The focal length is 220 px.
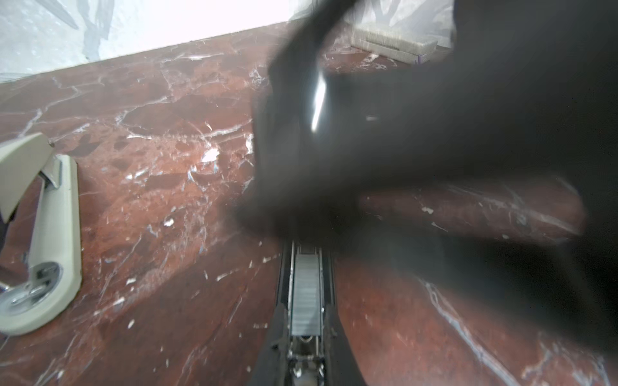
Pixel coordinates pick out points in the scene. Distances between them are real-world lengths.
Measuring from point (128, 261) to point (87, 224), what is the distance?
55mm

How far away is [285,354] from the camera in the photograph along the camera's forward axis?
65 millimetres

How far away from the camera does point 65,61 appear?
379 millimetres

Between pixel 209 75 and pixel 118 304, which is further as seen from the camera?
pixel 209 75

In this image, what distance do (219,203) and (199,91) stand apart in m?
0.216

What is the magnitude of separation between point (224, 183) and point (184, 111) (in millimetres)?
148

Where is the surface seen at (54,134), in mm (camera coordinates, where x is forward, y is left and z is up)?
(238, 278, 59)

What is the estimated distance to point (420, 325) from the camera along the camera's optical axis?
0.123 meters

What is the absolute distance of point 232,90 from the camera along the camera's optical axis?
0.319m

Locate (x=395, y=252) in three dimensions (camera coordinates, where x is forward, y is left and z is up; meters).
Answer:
(0.152, -0.061, -0.040)

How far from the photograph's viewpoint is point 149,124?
10.01 inches

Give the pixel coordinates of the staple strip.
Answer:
(306, 290)

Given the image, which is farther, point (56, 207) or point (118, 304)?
point (56, 207)

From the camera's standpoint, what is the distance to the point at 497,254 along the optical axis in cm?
15.3

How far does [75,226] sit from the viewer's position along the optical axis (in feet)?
0.514

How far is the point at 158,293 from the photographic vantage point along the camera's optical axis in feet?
0.433

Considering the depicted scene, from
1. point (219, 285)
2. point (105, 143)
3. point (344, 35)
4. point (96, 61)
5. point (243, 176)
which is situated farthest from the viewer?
point (344, 35)
